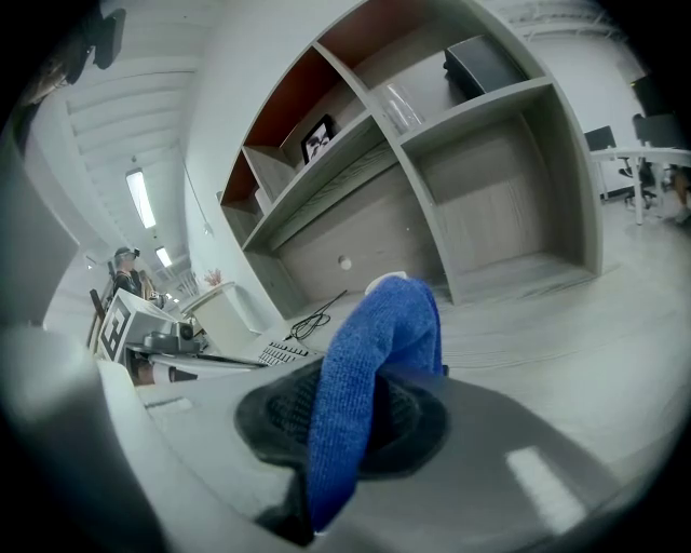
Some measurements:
[INFO] depth at the keyboard @ column 283, row 351: 13.8 inches
[INFO] depth at point column 361, row 248: 18.3 inches
[INFO] depth at point column 226, row 310: 42.8 inches
[INFO] depth at point column 201, row 329: 112.5 inches
